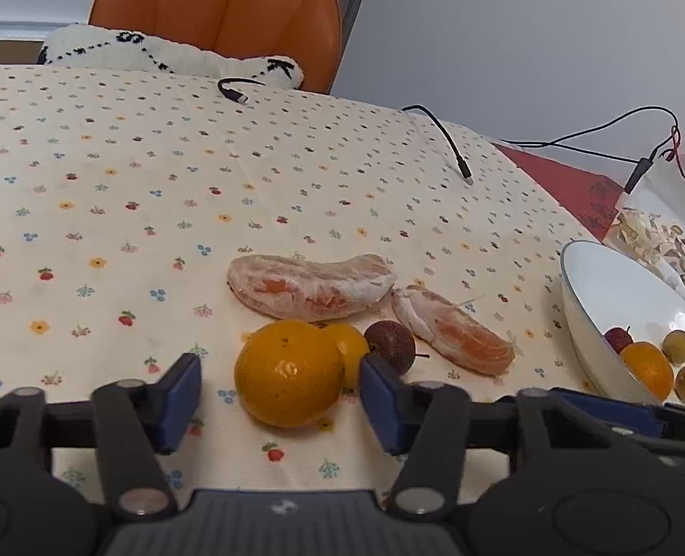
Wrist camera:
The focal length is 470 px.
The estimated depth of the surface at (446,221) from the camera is 35.9 cm.
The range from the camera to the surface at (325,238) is 27.5 cm.
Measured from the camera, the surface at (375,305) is 24.4 cm away.
